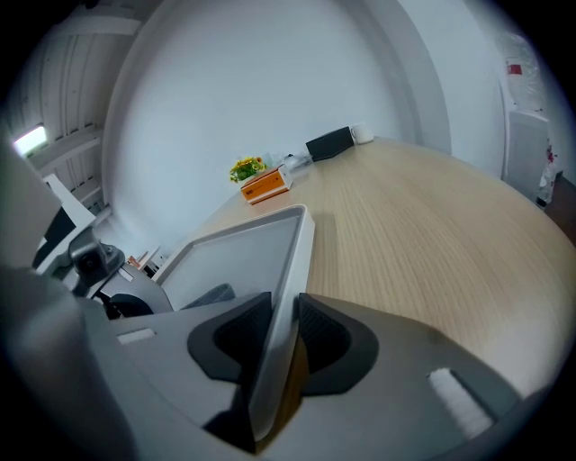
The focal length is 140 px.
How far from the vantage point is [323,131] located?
26.56 inches

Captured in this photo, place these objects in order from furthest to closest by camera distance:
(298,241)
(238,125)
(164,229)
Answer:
1. (164,229)
2. (238,125)
3. (298,241)

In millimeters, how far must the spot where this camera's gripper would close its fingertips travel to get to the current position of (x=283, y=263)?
41

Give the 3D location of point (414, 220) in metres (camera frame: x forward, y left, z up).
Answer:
(0.123, -0.145, 0.010)

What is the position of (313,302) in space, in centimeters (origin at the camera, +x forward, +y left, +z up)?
(8.4, -1.7, -5.0)

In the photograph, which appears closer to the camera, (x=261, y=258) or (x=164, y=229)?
(x=261, y=258)

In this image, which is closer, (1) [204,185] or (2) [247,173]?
(2) [247,173]

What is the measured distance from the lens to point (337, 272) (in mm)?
129

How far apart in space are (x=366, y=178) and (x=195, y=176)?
4.201 feet

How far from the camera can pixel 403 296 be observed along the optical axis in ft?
0.261

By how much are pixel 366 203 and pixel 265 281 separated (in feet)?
0.590

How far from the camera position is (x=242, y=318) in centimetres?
6.8

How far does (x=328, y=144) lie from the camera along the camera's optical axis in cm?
50.3

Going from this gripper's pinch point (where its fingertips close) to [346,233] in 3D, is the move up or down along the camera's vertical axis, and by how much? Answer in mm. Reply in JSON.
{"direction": "up", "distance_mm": 46}

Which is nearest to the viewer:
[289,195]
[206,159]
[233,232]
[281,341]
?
[281,341]

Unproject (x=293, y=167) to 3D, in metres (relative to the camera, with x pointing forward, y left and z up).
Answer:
(0.647, -0.029, 0.309)

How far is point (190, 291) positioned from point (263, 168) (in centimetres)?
61.4

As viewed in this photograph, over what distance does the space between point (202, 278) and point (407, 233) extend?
0.280m

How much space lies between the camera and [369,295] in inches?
3.78

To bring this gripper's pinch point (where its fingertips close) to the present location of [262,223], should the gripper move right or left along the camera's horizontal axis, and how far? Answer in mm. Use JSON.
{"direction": "left", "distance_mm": 41}

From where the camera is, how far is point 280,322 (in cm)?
9.2

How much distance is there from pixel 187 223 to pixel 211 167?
2.865ft

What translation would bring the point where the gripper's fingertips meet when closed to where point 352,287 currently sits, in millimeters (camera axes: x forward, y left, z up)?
(3, -64, 0)

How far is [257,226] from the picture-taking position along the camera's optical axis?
25.4cm

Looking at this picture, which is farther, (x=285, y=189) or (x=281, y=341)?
(x=285, y=189)

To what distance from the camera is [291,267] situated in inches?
4.65

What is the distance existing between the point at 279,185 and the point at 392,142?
0.453 meters
